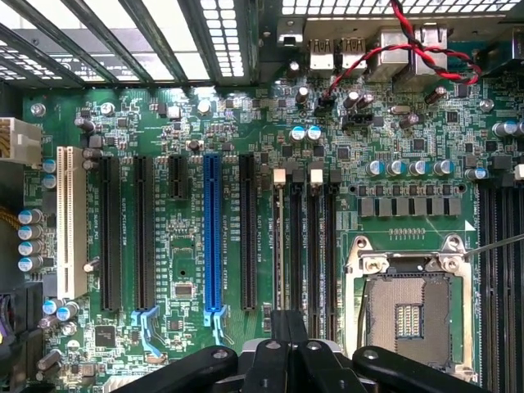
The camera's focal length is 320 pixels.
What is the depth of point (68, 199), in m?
0.178
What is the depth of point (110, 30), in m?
0.134
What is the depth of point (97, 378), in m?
0.192
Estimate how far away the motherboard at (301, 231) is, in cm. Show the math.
Actual size ≈ 27.0 cm
Opposite edges: (25, 239), (480, 227)
Apparent size = √((480 - 25)² + (239 - 227)²) = 455 px
Depth = focal length · actual size / apparent size = 320 · 27.0 / 455 = 19.0 cm
